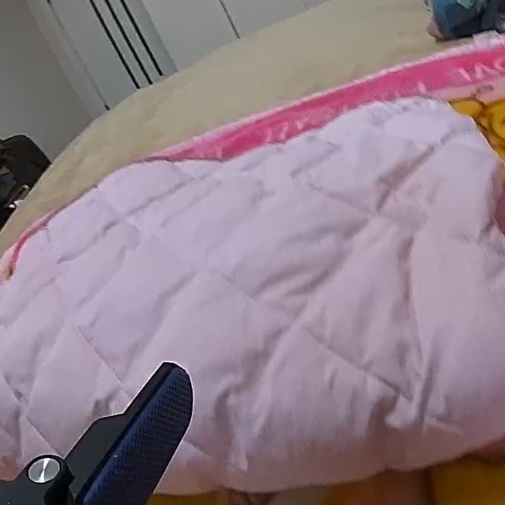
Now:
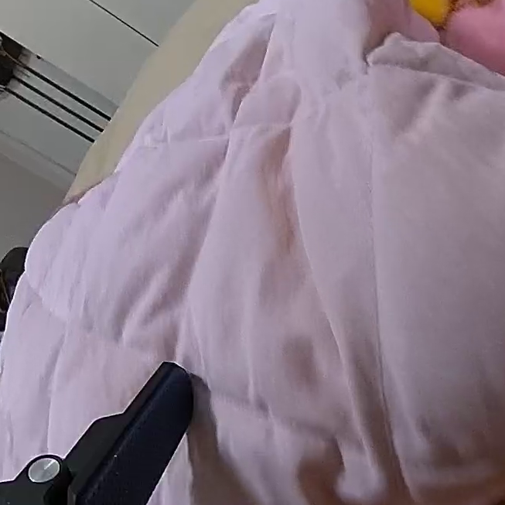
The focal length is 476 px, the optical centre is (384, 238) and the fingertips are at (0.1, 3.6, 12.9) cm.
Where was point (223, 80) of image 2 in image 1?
[377, 179]
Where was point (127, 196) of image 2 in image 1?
[290, 216]
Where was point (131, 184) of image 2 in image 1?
[292, 208]
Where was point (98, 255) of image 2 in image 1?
[259, 240]
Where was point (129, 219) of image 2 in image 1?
[292, 232]
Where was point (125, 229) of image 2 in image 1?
[288, 237]
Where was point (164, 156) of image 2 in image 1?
[324, 205]
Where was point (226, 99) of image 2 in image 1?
[376, 193]
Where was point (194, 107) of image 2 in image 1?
[352, 185]
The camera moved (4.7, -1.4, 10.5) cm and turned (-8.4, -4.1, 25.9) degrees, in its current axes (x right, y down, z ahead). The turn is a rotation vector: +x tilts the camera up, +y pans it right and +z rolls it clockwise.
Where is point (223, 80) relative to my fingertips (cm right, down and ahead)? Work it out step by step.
Same point in image 1: (377, 179)
Lens distortion: too large to triangulate
Depth ≈ 15.3 cm
Right of the camera ≈ -5.6 cm
Down from the camera ≈ -5.5 cm
Offset = (right, down, depth) - fingertips = (-5.6, -5.5, 15.3) - (0.1, 3.6, 12.9) = (-5.7, -9.1, 2.4) cm
If I closed now, would that point be between the fingertips? no
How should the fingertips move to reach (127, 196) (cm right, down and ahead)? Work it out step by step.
Same point in image 1: (290, 216)
Lens distortion: too large to triangulate
Depth ≈ 14.8 cm
Right of the camera ≈ -8.9 cm
Down from the camera ≈ -1.5 cm
Offset = (right, down, depth) - fingertips = (-8.9, -1.5, 14.8) - (0.1, 3.6, 12.9) = (-9.0, -5.1, 1.9) cm
If I closed now, would that point be between the fingertips? no
